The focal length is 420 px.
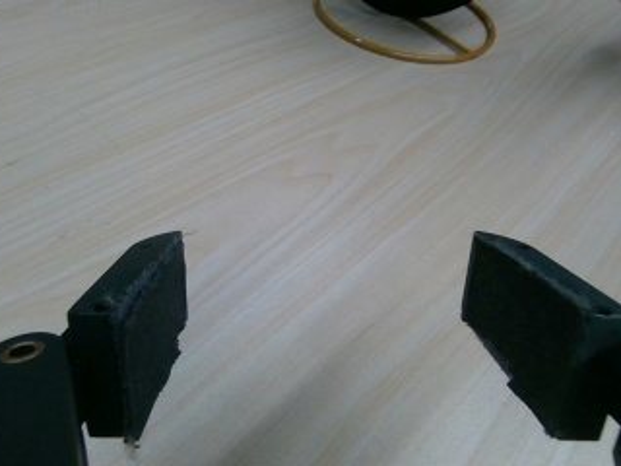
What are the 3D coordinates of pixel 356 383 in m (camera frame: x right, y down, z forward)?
(0.018, 0.060, 0.168)

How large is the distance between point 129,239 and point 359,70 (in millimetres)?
210

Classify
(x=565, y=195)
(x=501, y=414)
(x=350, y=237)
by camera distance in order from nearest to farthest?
(x=501, y=414)
(x=350, y=237)
(x=565, y=195)

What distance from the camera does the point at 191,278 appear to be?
0.186 metres

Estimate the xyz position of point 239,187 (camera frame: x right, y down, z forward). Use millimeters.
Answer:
(-38, -24, 224)

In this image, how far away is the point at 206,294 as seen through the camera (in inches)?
7.17

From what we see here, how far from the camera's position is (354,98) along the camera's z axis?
0.289 m

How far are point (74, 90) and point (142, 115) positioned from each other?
49mm

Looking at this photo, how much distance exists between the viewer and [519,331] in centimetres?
8.4

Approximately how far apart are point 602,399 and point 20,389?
9.0 centimetres

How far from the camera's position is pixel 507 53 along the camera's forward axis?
0.361 meters

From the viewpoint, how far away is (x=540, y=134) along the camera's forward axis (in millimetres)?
294

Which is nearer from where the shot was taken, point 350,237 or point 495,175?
point 350,237

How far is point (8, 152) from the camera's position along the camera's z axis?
0.704 ft

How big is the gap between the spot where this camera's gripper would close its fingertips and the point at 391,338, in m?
0.084

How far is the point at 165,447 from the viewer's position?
0.471 ft

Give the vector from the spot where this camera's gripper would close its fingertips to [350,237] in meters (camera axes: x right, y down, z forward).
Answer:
(0.016, -0.005, 0.100)

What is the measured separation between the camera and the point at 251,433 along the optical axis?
0.151m

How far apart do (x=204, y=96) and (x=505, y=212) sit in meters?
0.195

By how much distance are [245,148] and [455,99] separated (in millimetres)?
161

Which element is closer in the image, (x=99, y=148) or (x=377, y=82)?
(x=99, y=148)

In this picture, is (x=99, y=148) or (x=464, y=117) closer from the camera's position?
(x=99, y=148)

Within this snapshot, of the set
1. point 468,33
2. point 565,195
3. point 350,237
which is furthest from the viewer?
point 468,33

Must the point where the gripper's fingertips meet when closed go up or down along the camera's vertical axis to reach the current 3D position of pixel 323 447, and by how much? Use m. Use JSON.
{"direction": "down", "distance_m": 0.070}

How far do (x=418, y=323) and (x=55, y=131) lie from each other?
218mm

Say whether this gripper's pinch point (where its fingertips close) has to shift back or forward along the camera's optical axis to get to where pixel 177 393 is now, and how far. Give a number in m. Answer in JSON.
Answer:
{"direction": "forward", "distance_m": 0.041}

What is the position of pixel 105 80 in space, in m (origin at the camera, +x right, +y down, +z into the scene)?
(-0.132, -0.098, 0.263)
